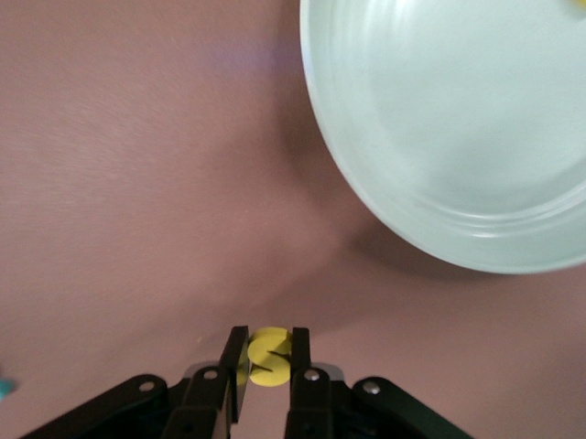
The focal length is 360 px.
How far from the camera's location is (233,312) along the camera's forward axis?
18.1cm

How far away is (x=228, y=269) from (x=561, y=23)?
188 mm

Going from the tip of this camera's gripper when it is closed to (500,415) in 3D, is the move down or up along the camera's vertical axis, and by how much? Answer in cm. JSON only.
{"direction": "down", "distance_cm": 5.8}

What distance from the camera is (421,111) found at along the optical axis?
159 millimetres

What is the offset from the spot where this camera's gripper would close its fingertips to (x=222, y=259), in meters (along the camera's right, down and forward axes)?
(-0.025, -0.041, 0.010)

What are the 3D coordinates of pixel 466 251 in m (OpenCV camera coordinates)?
(0.077, 0.014, 0.158)

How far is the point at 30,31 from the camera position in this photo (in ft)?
0.471

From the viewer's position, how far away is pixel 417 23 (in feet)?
0.492

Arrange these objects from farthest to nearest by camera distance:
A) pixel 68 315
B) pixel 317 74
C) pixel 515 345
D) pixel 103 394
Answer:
pixel 515 345, pixel 68 315, pixel 317 74, pixel 103 394

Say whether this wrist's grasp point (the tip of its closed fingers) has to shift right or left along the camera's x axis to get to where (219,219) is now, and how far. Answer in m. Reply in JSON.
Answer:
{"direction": "left", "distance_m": 0.025}

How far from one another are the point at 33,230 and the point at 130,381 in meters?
0.098

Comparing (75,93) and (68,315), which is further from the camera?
(68,315)

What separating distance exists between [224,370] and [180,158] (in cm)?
9.3

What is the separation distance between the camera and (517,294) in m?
0.192

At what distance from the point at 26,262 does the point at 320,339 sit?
5.87 inches

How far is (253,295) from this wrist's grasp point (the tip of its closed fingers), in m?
0.029

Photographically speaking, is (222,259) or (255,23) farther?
(222,259)

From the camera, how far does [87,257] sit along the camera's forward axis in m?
0.168

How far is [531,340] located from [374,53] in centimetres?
17.9

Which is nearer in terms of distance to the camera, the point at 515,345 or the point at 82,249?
the point at 82,249

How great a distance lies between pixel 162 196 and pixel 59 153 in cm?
4.8

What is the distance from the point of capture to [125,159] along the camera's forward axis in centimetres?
15.9

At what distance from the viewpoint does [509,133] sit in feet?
0.540

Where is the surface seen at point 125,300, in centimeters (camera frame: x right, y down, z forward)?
(-8.4, 3.9, 17.5)

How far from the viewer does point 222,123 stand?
0.520 feet

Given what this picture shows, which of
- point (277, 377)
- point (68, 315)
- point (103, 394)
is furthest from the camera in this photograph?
point (68, 315)

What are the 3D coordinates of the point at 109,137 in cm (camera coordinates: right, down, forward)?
(-8.2, -3.7, 15.6)
